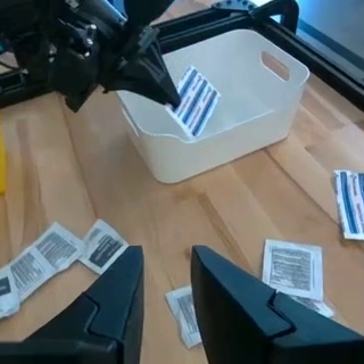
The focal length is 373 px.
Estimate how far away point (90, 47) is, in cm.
31.9
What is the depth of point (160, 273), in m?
0.356
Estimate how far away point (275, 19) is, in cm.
60.8
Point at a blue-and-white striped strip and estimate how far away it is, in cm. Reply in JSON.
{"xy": [195, 101], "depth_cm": 42.1}
